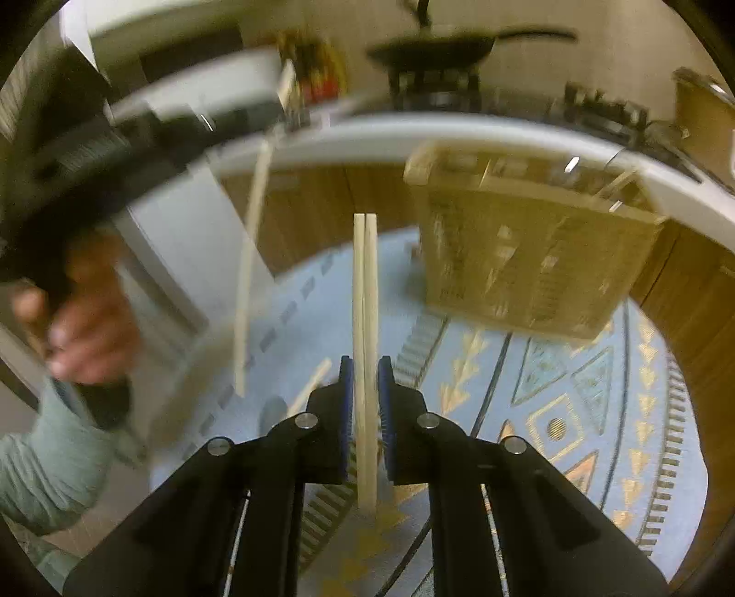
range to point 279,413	23 cm
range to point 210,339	32 cm
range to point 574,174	16 cm
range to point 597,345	19 cm
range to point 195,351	31 cm
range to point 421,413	8 cm
